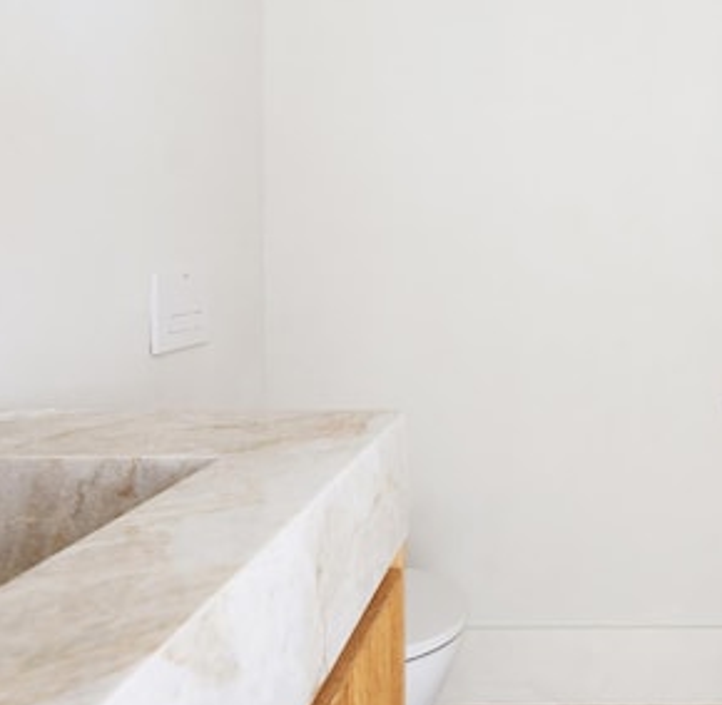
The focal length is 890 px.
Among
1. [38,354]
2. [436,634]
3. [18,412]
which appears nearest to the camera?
[18,412]

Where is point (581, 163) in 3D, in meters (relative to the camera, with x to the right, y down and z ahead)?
(0.52, -0.45, 2.04)

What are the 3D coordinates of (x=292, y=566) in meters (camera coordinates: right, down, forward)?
(-0.04, 0.12, 0.54)

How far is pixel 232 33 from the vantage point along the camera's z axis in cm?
197

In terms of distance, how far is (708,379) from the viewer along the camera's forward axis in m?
2.03

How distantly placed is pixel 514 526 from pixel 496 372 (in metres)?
0.37

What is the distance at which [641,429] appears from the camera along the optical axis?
2067mm

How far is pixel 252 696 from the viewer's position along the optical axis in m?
0.48

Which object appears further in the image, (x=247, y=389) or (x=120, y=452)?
(x=247, y=389)

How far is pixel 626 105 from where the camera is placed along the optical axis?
6.59ft

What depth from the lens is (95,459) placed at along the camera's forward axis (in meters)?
0.75

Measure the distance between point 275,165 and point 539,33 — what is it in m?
0.71

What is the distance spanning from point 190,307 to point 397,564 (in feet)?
3.34

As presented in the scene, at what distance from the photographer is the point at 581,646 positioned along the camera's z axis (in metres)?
2.12

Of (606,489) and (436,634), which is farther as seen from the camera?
(606,489)

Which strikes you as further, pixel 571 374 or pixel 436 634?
pixel 571 374

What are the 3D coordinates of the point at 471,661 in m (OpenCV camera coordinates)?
(0.27, 0.73, 2.18)

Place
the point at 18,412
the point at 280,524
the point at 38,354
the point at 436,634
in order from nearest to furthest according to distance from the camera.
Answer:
the point at 280,524, the point at 18,412, the point at 38,354, the point at 436,634

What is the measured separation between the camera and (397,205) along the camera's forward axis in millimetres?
2138

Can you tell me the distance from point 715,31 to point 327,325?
1.16m

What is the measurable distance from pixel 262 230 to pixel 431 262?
16.3 inches

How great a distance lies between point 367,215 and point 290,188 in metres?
0.20

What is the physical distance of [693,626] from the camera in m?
2.08
